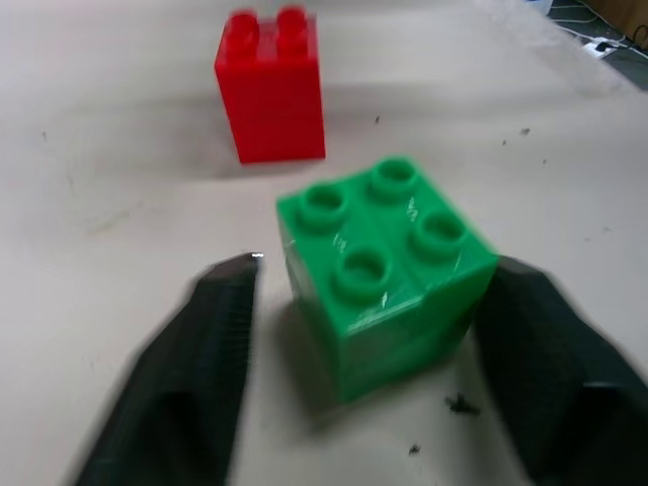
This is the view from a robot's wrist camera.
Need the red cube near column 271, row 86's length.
About 47 millimetres.

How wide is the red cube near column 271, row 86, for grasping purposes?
roughly 31 millimetres

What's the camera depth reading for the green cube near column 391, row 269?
Roughly 72 millimetres.

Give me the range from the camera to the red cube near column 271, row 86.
It's 121 millimetres away.

